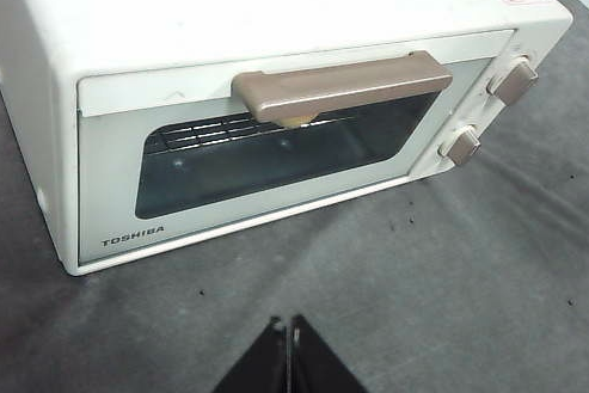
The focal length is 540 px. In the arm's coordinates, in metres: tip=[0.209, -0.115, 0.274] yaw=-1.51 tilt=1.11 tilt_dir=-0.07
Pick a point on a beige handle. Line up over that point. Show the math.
Beige handle: pixel (298, 94)
Going straight down, the gripper lands: below the picture
Error right in the picture ~ 0.017 m
Error up in the picture ~ 0.158 m
Picture right, in the arm's axes = (cos(yaw), sin(yaw)) = (cos(-1.51), sin(-1.51)) = (0.061, -0.998)
Picture up, in the arm's axes = (-sin(yaw), cos(yaw)) = (0.998, 0.061)
Move = error right * picture right + error up * picture up = 0.017 * (0.061, -0.998) + 0.158 * (0.998, 0.061) = (0.159, -0.007) m
New position = tip + move = (0.209, -0.115) + (0.159, -0.007) = (0.368, -0.122) m
Distance to move = sqrt(0.159**2 + (-0.007)**2) = 0.159 m
Lined up before the move (within 0.02 m)? 0.159 >= 0.02, so no
